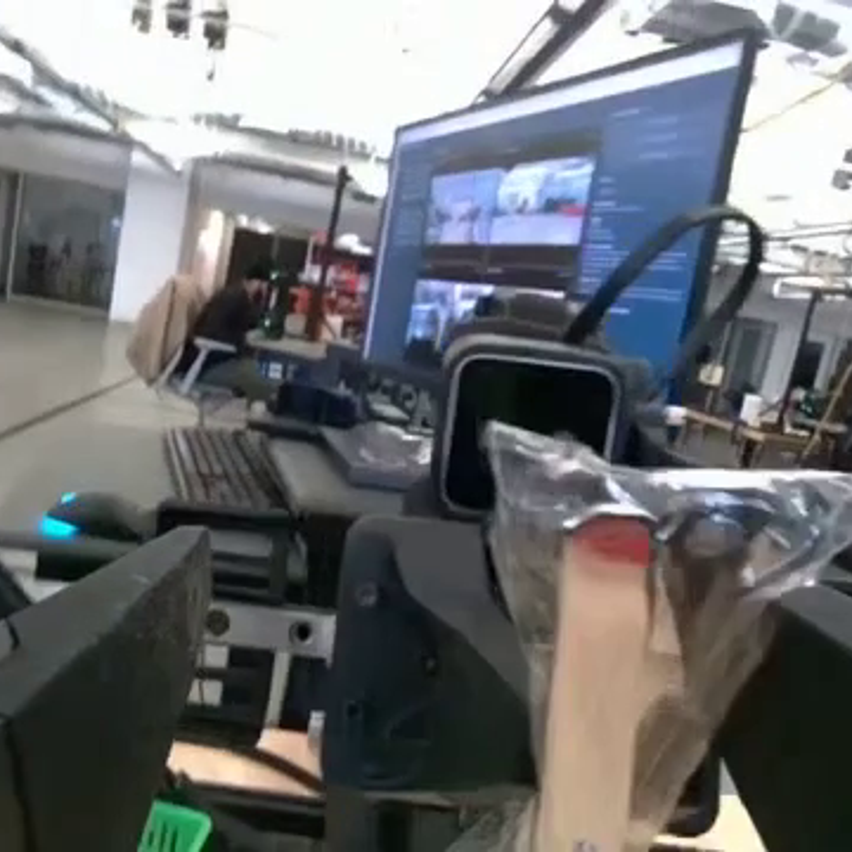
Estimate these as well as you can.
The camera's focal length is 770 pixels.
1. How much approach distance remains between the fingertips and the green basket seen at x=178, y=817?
24.8cm
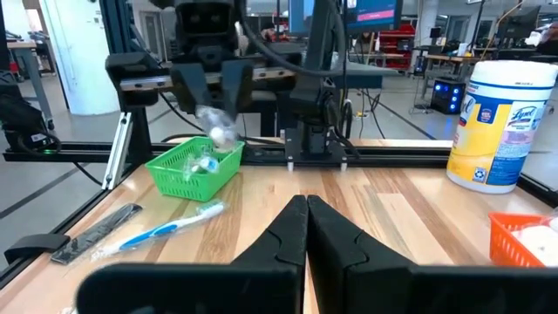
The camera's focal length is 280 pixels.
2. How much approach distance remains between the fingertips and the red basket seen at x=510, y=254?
14.9cm
